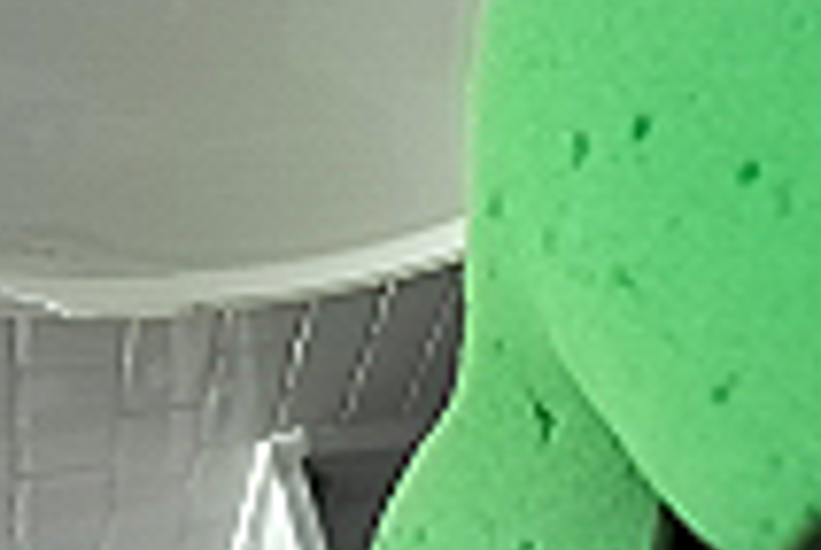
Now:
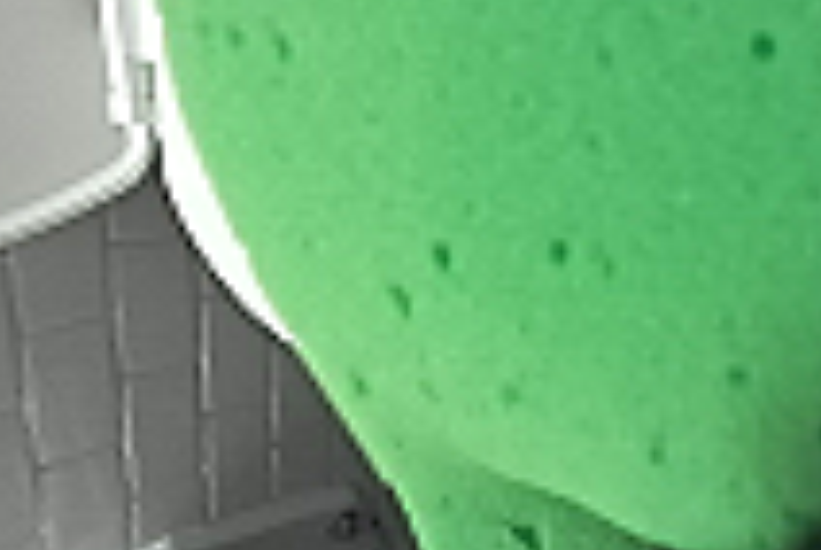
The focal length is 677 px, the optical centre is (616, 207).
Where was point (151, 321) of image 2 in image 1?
hidden
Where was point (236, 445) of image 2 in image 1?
[386, 367]
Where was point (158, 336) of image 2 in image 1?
hidden
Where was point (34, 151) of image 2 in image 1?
[383, 195]
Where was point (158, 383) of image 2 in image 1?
[342, 300]
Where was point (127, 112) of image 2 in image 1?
hidden
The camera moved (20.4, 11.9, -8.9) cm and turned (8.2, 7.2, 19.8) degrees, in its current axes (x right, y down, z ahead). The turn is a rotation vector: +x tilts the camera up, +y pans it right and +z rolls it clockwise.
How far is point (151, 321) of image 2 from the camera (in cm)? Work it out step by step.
Same point in image 1: hidden, so can't triangulate
Depth by eye ~ 75.4 cm
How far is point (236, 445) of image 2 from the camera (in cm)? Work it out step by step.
Same point in image 1: (386, 367)
Lens distortion: small
Without the rotation = (386, 367) rotated by (-8.2, -7.2, -19.8) degrees = (366, 576)
Shift in y = 576 - 445 = 131 px
Pixels from centre = 576 - 207 = 369 px
Depth = (focal length * move down - pixels from centre * move ahead) / shift = (677 * 11.9 - 369 * (-8.9)) / 131 = (8056.3 - (-3284.1)) / 131 = 11340.4 / 131 = 86.6 cm
